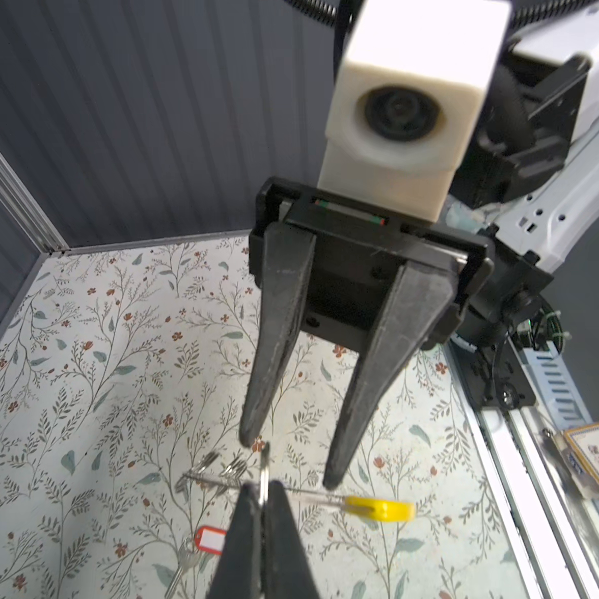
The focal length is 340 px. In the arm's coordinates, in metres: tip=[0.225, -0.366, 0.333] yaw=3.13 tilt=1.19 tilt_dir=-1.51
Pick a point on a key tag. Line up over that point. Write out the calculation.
Key tag: pixel (210, 538)
Spot straight below the gripper: (319, 591)
Offset right in the image: about -0.111 m
Offset up in the image: about 0.045 m
Image right, in the arm's axes = (cos(yaw), sin(yaw)) = (cos(3.13), sin(3.13)) = (-1.000, 0.012)
Image up, in the arm's axes = (-sin(yaw), cos(yaw)) = (-0.012, -1.000)
Move = offset right * image right + offset up * image up = -0.111 * (-1.000, 0.012) + 0.045 * (-0.012, -1.000) = (0.110, -0.046) m
Goal = tip + move = (0.225, -0.366) + (0.110, -0.046) = (0.335, -0.412) m
Length of the move = sqrt(0.110^2 + (-0.046)^2) = 0.119 m
Lined up to begin with (within 0.02 m)? 0.119 >= 0.02, so no
